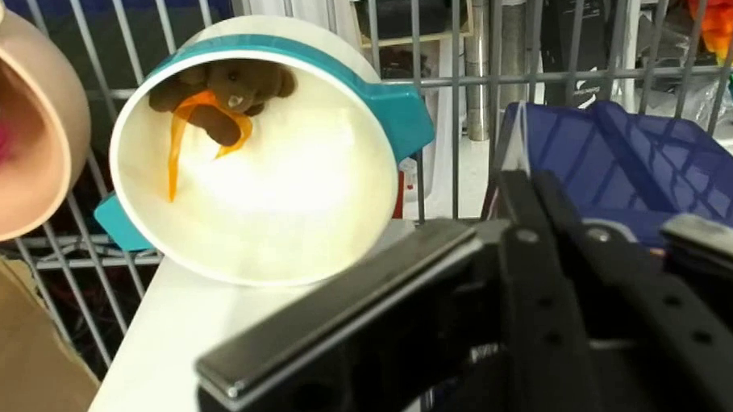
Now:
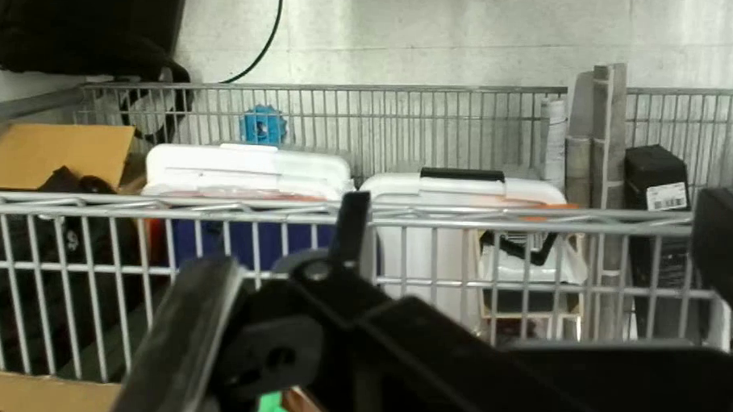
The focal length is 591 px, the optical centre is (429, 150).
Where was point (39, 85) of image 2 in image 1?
out of view
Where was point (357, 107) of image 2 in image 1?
out of view
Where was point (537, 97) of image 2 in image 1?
out of view
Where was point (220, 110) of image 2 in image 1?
out of view
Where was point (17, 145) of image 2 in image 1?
out of view
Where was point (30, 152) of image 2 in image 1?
out of view
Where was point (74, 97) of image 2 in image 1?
out of view
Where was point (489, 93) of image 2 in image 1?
out of view
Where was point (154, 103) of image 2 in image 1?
out of view
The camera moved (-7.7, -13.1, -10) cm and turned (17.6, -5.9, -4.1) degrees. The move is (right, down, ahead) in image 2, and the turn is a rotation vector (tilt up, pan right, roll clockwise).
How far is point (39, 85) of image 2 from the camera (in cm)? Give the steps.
In image 1: out of view, so can't triangulate
Depth ≈ 96.9 cm
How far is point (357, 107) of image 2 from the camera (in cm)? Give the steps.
In image 1: out of view, so can't triangulate
Depth ≈ 103.6 cm
